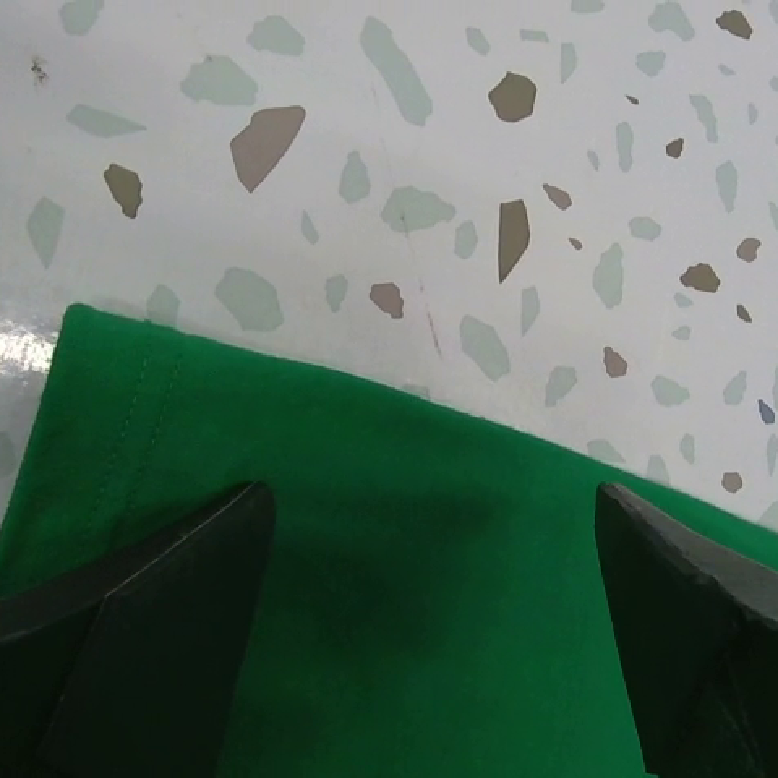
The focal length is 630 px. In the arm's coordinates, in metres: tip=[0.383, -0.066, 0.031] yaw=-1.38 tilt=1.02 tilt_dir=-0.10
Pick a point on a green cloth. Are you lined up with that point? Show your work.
Green cloth: at (431, 641)
Spot straight below the gripper: (401, 495)
Gap right in the image: about 0.010 m
Gap up in the image: about -0.040 m
Image right, in the arm's axes = (cos(yaw), sin(yaw)) = (cos(-1.38), sin(-1.38)) = (0.190, -0.982)
Image up, in the arm's axes = (-sin(yaw), cos(yaw)) = (0.982, 0.190)
Move = gap right * image right + gap up * image up = 0.010 * (0.190, -0.982) + (-0.040) * (0.982, 0.190) = (-0.037, -0.017) m
Target = tip + move = (0.383, -0.066) + (-0.037, -0.017) = (0.346, -0.083) m
Length of the move = sqrt((-0.037)^2 + (-0.017)^2) = 0.041 m
Lined up (within 0.02 m)? 0.041 >= 0.02, so no
